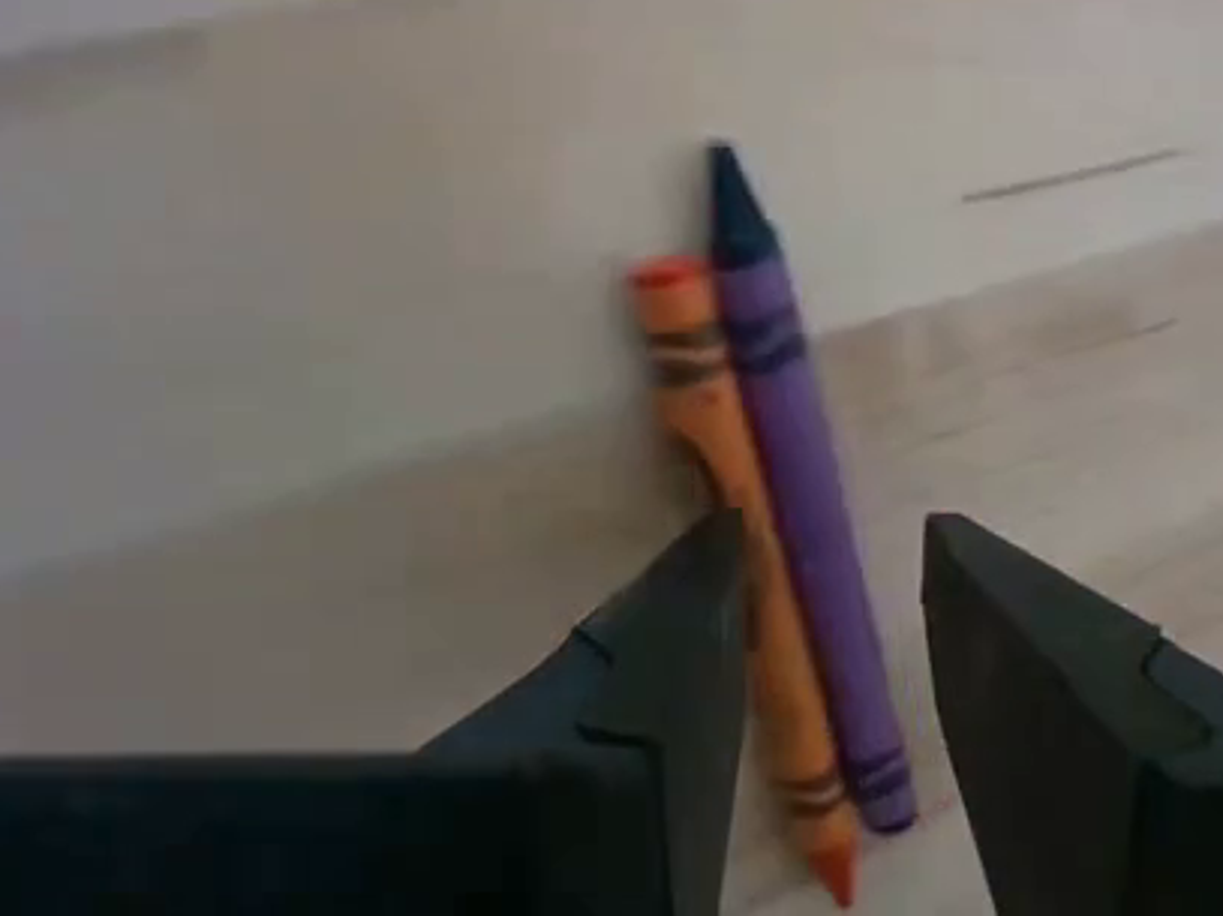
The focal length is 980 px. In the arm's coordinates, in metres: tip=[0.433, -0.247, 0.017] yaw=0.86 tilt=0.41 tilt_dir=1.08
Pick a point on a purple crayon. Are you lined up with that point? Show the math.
Purple crayon: at (800, 451)
Going straight down, the gripper lands at: (809, 527)
Error right in the image ≈ -0.001 m
Error up in the image ≈ 0.010 m
Image right, in the arm's axes = (cos(yaw), sin(yaw)) = (cos(0.86), sin(0.86)) = (0.652, 0.758)
Image up, in the arm's axes = (-sin(yaw), cos(yaw)) = (-0.758, 0.652)
Move = error right · image right + error up · image up = -0.001 · (0.652, 0.758) + 0.010 · (-0.758, 0.652) = (-0.008, 0.006) m
Target = tip + move = (0.433, -0.247) + (-0.008, 0.006) = (0.425, -0.241) m
Distance to move = √((-0.008)² + 0.006²) = 0.010 m
Lined up (within 0.02 m)? 0.010 < 0.02, so yes
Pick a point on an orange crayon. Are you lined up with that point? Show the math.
Orange crayon: at (731, 451)
Going straight down, the gripper lands at: (809, 527)
Error right in the image ≈ -0.009 m
Error up in the image ≈ 0.011 m
Image right, in the arm's axes = (cos(yaw), sin(yaw)) = (cos(0.86), sin(0.86)) = (0.652, 0.758)
Image up, in the arm's axes = (-sin(yaw), cos(yaw)) = (-0.758, 0.652)
Move = error right · image right + error up · image up = -0.009 · (0.652, 0.758) + 0.011 · (-0.758, 0.652) = (-0.014, 0.000) m
Target = tip + move = (0.433, -0.247) + (-0.014, 0.000) = (0.419, -0.247) m
Distance to move = √((-0.014)² + 0.000²) = 0.014 m
Lined up (within 0.02 m)? 0.014 < 0.02, so yes
